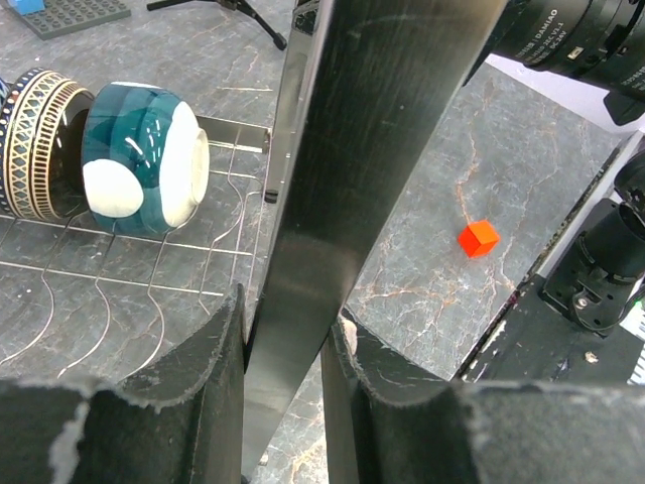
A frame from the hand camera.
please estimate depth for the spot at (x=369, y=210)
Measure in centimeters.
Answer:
8.2 centimeters
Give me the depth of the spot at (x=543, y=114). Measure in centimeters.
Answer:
64.7 centimeters
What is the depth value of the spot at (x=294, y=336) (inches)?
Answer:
4.4 inches
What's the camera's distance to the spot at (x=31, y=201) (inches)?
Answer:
11.1 inches
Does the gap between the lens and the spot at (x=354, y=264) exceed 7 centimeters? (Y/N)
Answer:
Y
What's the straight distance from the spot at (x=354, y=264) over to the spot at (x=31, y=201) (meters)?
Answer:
0.280 meters
